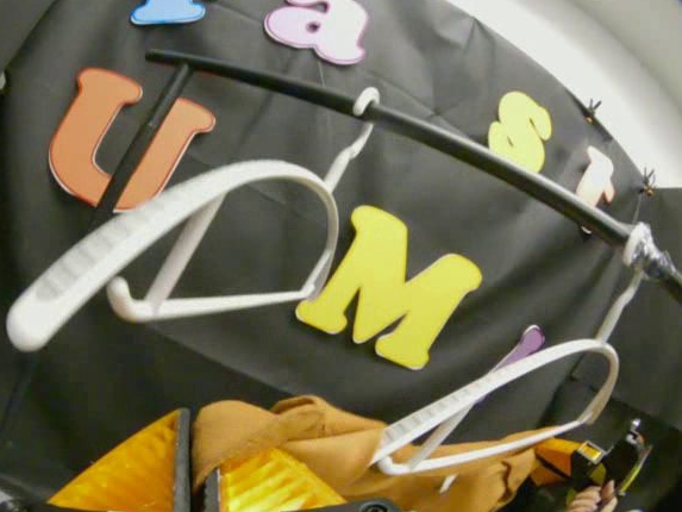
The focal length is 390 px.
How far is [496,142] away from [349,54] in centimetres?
38.8

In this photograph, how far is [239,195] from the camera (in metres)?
0.649

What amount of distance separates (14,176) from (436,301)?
883mm

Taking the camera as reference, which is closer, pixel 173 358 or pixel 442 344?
pixel 173 358

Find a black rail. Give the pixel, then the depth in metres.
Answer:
[463,149], 0.234 metres

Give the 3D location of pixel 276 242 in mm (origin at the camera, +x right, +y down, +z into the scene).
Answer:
(-115, -28, 678)

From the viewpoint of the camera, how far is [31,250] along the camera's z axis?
557 millimetres

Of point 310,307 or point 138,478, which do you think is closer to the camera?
point 138,478

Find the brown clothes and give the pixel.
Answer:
(345,447)

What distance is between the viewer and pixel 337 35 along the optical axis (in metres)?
0.709

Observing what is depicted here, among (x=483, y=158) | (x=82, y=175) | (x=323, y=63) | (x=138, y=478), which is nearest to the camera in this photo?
(x=138, y=478)

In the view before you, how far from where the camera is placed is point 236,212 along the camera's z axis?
0.652m

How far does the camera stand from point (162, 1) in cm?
59.9

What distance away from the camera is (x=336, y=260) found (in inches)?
27.96

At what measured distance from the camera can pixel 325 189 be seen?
23.8 centimetres

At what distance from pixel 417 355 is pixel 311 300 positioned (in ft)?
0.882

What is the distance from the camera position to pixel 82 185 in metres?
0.569

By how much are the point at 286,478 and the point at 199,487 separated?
0.024 metres

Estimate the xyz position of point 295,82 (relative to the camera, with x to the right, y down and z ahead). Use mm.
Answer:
(-25, -146, 258)
